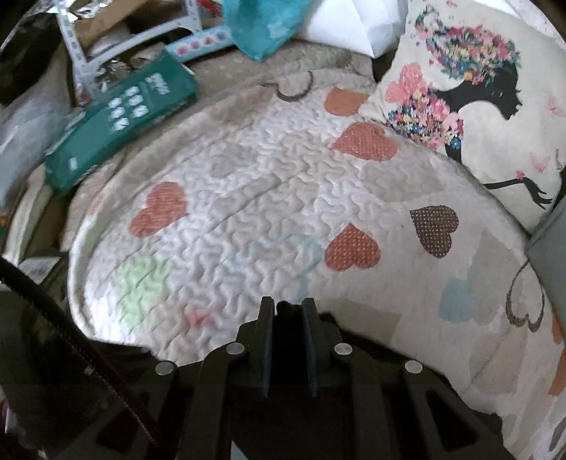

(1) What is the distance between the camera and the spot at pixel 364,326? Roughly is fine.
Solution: about 213 millimetres
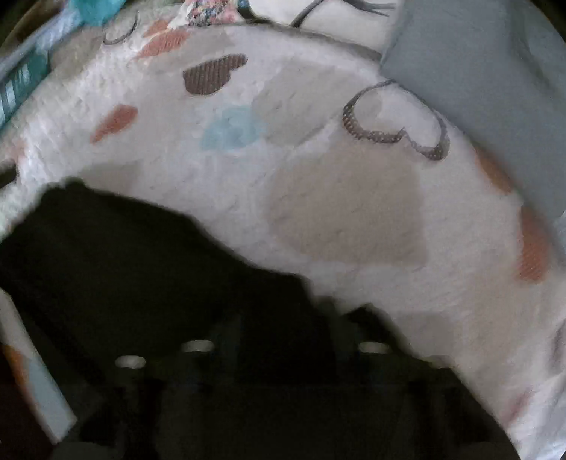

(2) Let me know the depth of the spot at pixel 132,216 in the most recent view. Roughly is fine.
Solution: about 141 millimetres
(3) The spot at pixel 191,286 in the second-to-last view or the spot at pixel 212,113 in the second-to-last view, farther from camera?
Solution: the spot at pixel 212,113 in the second-to-last view
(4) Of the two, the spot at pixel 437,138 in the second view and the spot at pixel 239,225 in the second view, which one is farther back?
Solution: the spot at pixel 437,138 in the second view
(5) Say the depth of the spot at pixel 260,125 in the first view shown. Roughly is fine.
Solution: about 357 millimetres
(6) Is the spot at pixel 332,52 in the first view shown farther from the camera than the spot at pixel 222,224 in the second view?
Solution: yes
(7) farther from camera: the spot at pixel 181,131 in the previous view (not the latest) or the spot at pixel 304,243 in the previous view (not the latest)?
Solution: the spot at pixel 181,131 in the previous view (not the latest)
